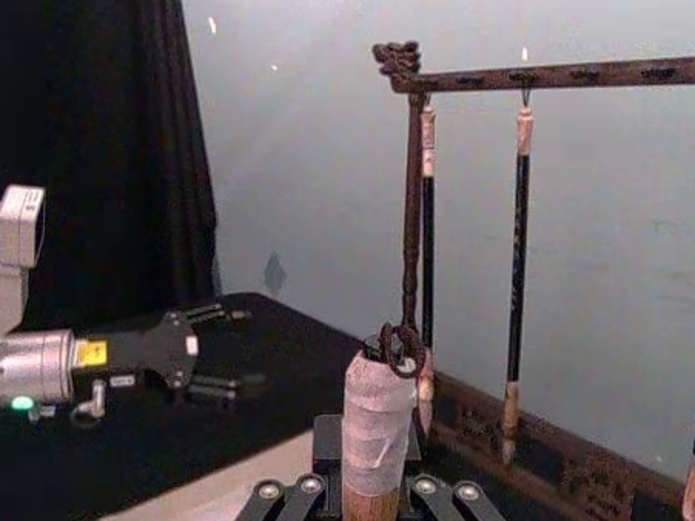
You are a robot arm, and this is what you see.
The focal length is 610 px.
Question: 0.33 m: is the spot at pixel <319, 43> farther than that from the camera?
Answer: Yes

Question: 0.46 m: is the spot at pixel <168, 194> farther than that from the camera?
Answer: Yes

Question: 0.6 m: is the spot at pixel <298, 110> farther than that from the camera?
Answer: Yes

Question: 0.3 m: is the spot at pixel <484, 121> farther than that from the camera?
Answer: Yes

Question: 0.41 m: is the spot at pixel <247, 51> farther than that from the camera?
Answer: Yes

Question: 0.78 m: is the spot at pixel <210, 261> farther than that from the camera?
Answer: Yes

